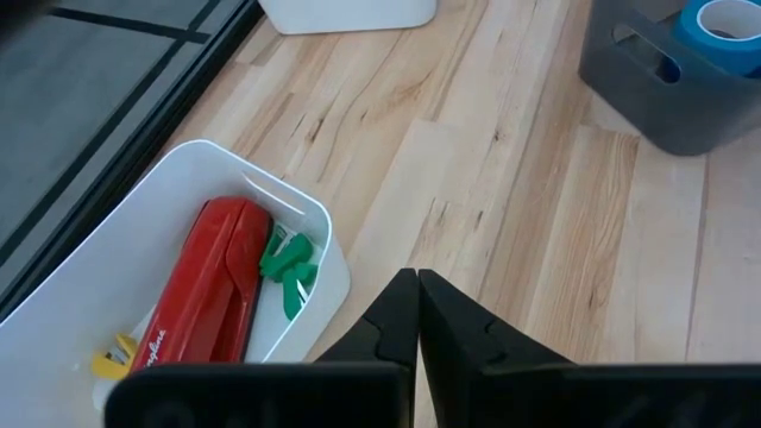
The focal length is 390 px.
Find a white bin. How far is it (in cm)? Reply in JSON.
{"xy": [90, 302], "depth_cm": 24.7}
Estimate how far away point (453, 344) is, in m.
0.07
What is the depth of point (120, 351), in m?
0.27
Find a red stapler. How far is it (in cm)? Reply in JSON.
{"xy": [196, 333], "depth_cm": 22.4}
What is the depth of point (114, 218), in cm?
23.9
